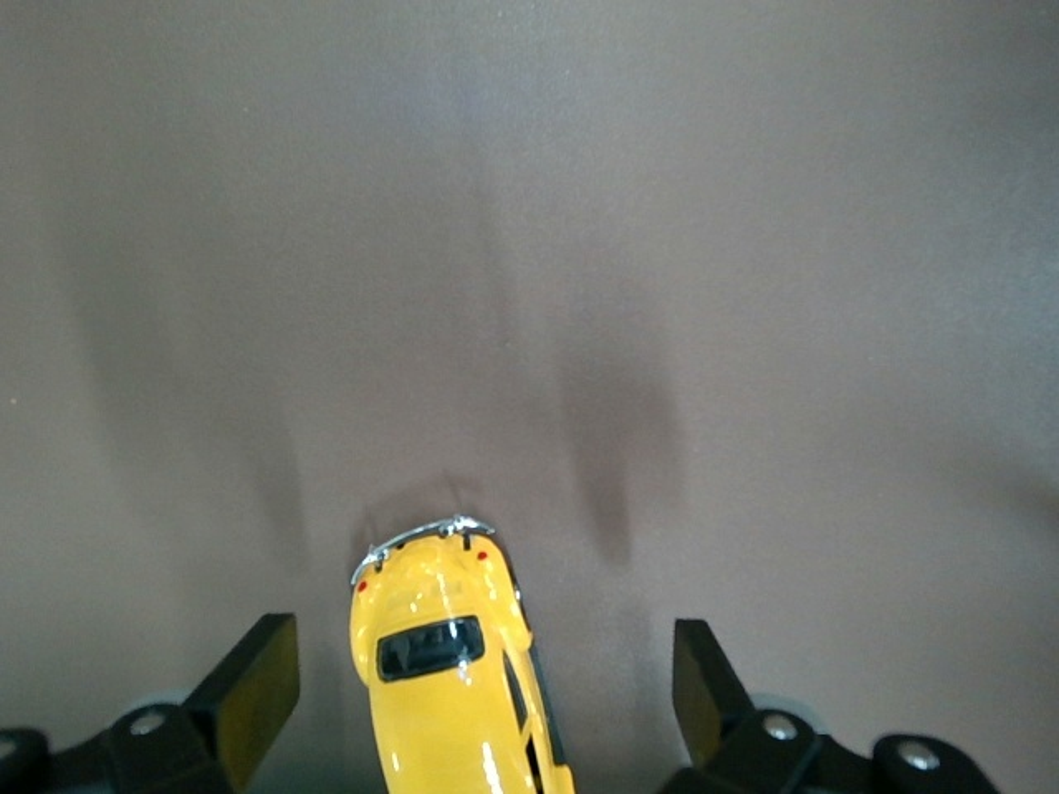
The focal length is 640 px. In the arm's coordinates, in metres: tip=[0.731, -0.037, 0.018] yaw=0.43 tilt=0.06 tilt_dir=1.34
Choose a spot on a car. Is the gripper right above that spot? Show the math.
Car: at (444, 660)
Spot straight below the gripper: (491, 632)
Error right in the picture: about -0.010 m
Error up in the picture: about -0.001 m
Picture right, in the arm's axes = (cos(yaw), sin(yaw)) = (cos(0.43), sin(0.43)) = (0.909, 0.417)
Picture up, in the arm's axes = (-sin(yaw), cos(yaw)) = (-0.417, 0.909)
Move = error right * picture right + error up * picture up = -0.010 * (0.909, 0.417) + (-0.001) * (-0.417, 0.909) = (-0.009, -0.005) m
Goal = tip + move = (0.731, -0.037) + (-0.009, -0.005) = (0.722, -0.042) m
Distance to move = sqrt((-0.009)^2 + (-0.005)^2) = 0.010 m
Lined up (within 0.02 m)? 0.010 < 0.02, so yes
